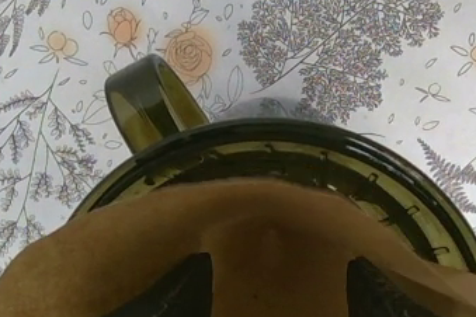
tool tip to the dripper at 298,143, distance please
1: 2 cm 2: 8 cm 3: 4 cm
3
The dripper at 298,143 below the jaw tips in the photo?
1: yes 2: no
2
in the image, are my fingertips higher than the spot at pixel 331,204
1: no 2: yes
1
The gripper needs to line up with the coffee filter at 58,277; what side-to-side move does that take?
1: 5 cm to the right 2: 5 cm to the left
2
